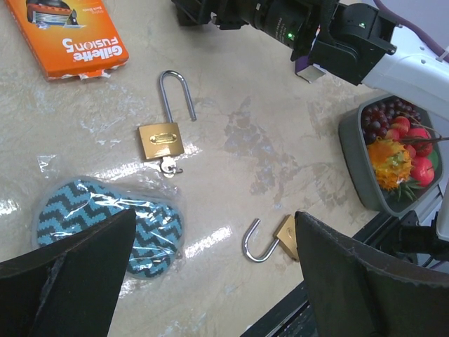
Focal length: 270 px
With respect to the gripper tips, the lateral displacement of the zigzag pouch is 14 centimetres left.
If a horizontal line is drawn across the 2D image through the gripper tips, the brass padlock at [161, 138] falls above it.
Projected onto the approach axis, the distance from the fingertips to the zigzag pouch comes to 8 centimetres.
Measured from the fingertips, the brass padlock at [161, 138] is 25 centimetres away.
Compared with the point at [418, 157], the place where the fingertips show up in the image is lower.
